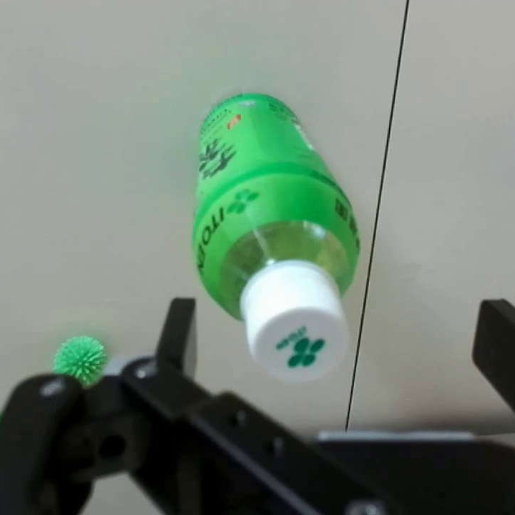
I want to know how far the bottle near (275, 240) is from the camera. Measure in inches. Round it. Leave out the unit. 7
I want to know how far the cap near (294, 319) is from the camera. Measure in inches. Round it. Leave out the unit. 6
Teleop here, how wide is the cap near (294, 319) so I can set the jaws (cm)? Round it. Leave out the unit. 3
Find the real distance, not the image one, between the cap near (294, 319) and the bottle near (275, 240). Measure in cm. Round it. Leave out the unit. 3
